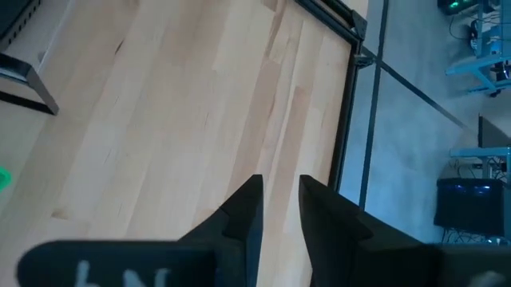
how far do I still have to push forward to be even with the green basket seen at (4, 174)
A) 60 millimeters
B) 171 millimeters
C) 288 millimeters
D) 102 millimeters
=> B)
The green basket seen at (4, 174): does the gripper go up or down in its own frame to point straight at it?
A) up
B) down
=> B)
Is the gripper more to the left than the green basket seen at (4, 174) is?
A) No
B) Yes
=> A)
